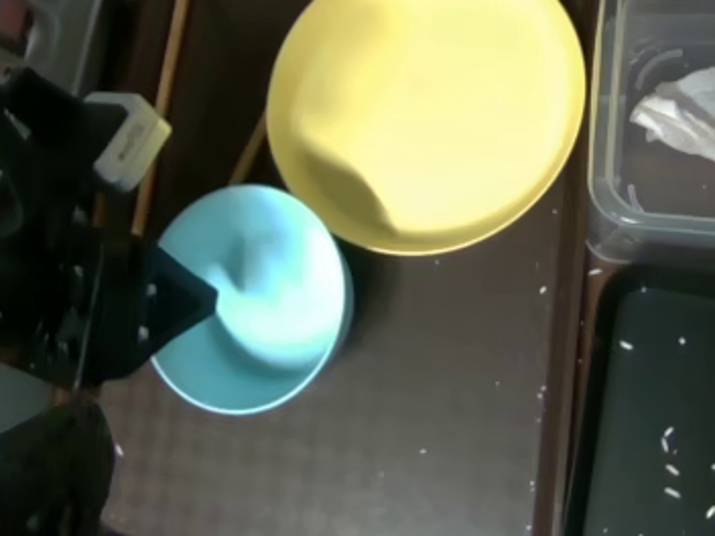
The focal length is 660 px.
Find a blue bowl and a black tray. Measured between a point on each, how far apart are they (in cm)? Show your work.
Blue bowl: at (250, 240), depth ~ 39.2 cm
Black tray: at (388, 482), depth ~ 35.6 cm
Difference across the image ~ 15.4 cm
Depth difference = 39.2 - 35.6 = 3.6 cm
Distance = sqrt(difference across the image**2 + depth difference**2) = sqrt(15.4**2 + 3.6**2) = 15.8 cm
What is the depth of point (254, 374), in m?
0.37
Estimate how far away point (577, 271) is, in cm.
35.3
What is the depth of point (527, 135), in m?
0.37
